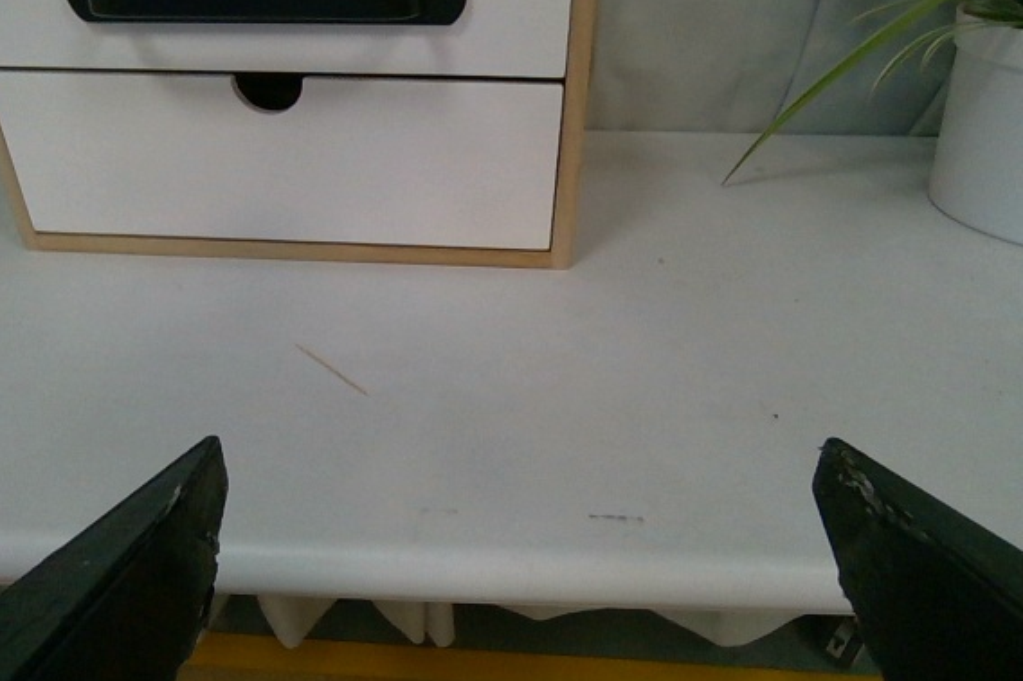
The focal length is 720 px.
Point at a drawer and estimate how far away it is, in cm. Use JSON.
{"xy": [371, 159], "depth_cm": 40.5}
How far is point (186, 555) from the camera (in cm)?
8.6
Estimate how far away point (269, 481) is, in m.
0.295
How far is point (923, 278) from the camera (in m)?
0.437
